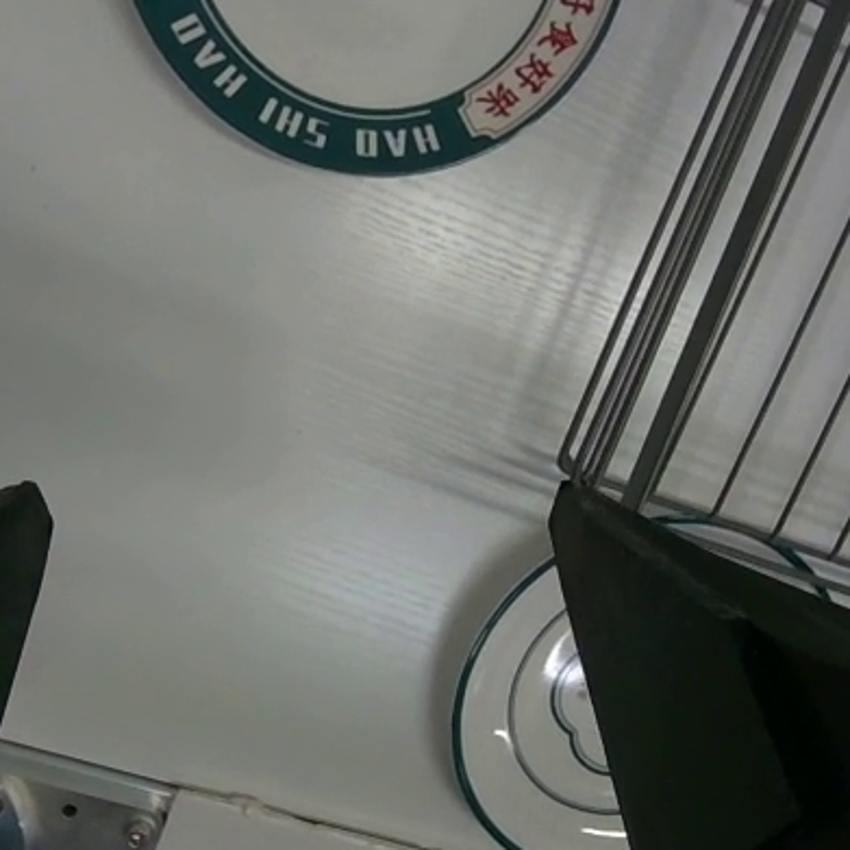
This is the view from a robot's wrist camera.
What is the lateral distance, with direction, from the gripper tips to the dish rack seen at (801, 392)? 20.5 cm to the right.
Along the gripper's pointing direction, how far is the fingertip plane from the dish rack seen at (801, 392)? About 14.7 cm.
